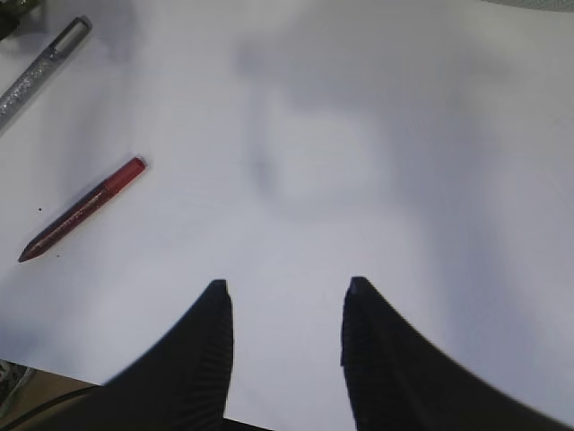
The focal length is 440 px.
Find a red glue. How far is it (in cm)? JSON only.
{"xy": [82, 208], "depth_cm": 35.0}
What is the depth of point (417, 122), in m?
0.323
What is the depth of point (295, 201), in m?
0.341
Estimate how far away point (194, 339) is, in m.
0.086
